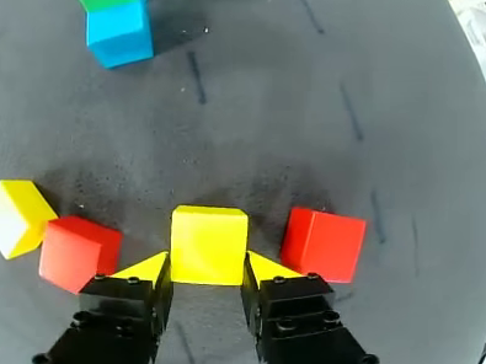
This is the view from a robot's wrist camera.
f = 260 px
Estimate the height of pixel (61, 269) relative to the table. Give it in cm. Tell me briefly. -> Relative to the table, the height of pixel (61, 269) is 3.0 cm.
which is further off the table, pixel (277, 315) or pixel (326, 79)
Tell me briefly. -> The one that's higher is pixel (277, 315).
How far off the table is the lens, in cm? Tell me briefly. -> The lens's height over the table is 13.0 cm.
